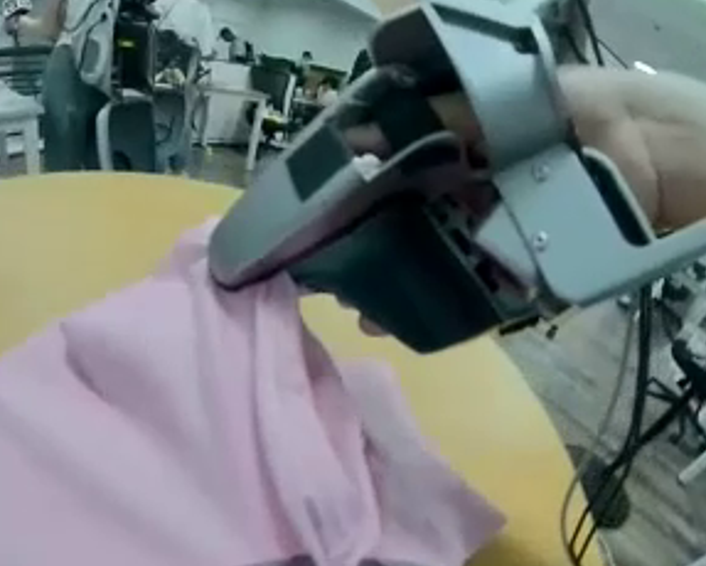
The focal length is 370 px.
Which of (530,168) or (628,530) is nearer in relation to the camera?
(530,168)

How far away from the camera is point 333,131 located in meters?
0.125

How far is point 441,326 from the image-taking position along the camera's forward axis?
0.152 meters

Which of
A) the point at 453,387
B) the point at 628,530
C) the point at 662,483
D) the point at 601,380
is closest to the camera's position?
the point at 453,387

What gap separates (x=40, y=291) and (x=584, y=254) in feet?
1.327

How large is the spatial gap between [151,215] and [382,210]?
1.484ft

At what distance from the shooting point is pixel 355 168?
0.119 metres

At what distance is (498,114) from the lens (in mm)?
103

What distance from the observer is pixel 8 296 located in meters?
0.270

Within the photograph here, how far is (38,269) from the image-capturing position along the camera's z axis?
1.037 ft

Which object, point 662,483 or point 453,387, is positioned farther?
point 662,483

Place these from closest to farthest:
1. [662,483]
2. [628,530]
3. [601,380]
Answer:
[628,530]
[662,483]
[601,380]

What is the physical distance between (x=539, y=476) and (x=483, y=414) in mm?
74

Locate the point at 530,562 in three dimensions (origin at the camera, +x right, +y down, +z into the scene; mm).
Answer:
(124, 180, 189)

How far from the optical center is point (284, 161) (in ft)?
0.433

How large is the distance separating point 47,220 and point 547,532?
2.095ft

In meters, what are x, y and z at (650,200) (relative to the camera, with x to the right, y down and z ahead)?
(0.113, -0.037, 0.125)

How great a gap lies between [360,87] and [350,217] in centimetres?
4.5

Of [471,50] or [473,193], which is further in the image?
[473,193]

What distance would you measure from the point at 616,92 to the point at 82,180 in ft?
2.308

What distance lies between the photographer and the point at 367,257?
0.153 m

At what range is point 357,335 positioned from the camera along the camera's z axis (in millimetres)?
364

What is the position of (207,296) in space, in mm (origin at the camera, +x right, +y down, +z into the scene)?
(-59, 4, 145)
